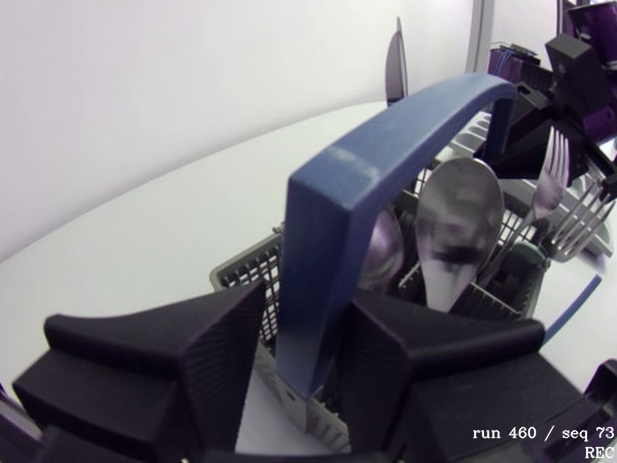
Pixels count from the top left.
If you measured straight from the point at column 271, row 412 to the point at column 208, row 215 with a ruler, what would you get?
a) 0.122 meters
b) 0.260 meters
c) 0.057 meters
b

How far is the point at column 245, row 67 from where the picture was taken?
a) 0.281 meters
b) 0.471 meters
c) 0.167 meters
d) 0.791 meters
b

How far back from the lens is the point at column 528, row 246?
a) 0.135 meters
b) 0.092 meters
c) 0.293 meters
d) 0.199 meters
d

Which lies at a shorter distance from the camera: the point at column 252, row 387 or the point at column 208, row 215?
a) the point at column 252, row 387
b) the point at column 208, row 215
a

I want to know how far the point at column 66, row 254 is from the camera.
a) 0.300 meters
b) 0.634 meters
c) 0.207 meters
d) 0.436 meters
a

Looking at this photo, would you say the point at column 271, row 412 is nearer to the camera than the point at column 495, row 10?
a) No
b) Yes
b

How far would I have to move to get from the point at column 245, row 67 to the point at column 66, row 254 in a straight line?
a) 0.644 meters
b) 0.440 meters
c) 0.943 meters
b

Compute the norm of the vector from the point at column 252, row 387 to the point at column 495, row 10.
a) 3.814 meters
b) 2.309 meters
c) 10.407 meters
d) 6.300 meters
b

